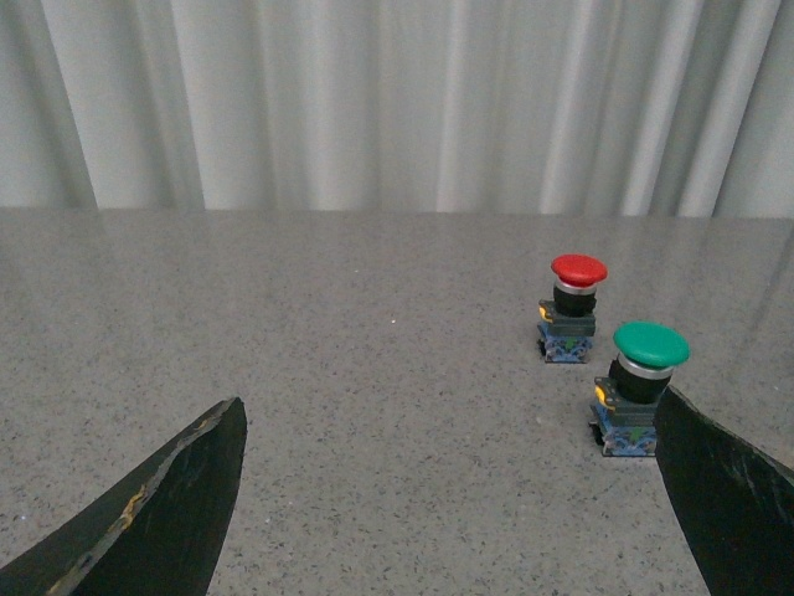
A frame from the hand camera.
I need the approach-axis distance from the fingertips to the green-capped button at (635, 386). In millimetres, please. 135 millimetres forward.
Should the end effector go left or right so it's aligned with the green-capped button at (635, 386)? I'm going with right.
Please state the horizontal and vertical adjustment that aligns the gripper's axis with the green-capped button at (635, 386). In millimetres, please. It's 123 millimetres right and 105 millimetres down.
